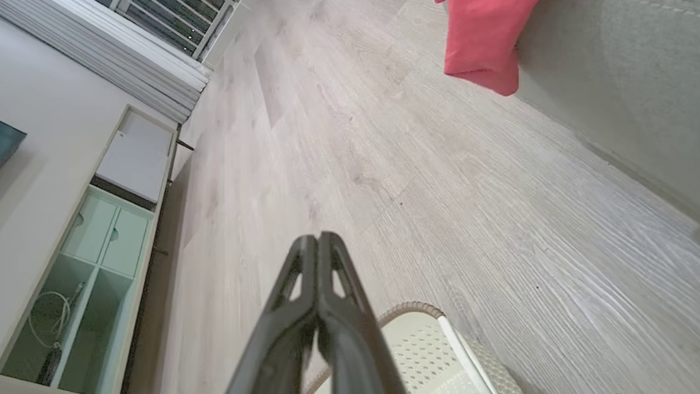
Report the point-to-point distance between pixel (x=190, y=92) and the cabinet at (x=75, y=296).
256 centimetres

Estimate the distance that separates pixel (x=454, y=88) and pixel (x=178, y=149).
297 centimetres

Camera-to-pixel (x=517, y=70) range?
37 centimetres

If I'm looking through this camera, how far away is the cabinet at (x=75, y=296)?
149 centimetres

